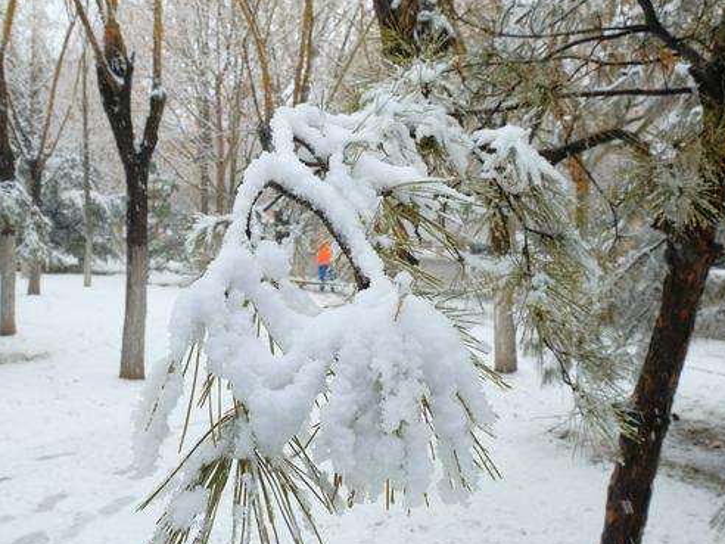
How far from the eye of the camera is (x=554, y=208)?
171 cm

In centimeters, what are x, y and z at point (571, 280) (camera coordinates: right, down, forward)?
(64, 3, 181)

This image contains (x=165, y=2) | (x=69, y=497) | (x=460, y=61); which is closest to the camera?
(x=460, y=61)

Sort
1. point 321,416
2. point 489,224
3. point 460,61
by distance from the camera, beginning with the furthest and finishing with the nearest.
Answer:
point 460,61 → point 489,224 → point 321,416

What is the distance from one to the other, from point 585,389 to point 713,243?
109 cm

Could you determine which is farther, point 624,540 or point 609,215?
point 609,215

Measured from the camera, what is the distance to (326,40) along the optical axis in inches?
419

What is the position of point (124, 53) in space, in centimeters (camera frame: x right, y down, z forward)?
(-264, -242, 659)

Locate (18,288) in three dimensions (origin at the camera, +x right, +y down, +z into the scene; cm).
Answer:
(-827, 39, 1411)

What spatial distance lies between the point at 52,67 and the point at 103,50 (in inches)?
409

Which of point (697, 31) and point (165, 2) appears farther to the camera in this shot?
point (165, 2)

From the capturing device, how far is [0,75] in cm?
827

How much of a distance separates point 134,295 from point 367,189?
6798 mm

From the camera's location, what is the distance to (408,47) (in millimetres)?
2013

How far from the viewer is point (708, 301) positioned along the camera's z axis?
18.8 feet

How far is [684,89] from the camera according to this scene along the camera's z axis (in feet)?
8.15

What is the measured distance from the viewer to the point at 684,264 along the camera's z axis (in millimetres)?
2670

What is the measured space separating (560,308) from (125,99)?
242 inches

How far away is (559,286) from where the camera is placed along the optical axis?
1817 mm

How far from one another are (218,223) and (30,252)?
9.57m

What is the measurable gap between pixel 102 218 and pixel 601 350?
17.1 metres

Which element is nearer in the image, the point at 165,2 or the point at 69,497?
the point at 69,497

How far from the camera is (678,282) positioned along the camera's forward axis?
268cm
